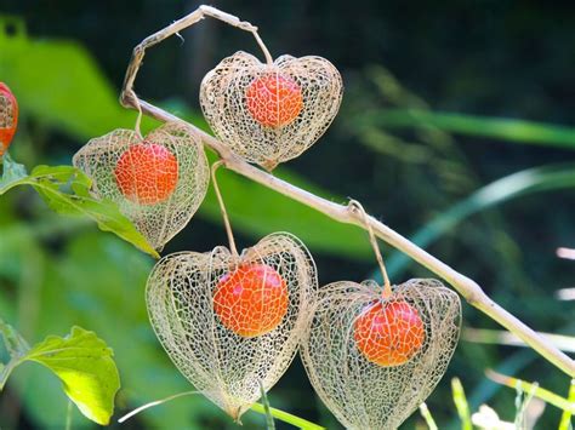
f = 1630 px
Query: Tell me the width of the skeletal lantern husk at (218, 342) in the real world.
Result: about 4.5 cm
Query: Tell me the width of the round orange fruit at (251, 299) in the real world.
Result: about 1.9 cm
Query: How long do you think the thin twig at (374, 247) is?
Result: about 2.7 cm
